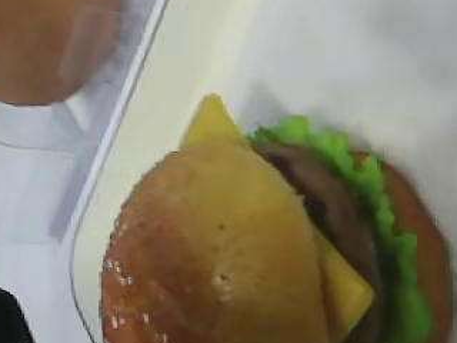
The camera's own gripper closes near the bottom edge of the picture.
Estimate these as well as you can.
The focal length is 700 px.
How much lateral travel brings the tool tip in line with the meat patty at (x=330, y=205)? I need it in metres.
Just about 0.025 metres right.

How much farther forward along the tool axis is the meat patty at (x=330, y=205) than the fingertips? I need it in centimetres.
About 6.6 centimetres.

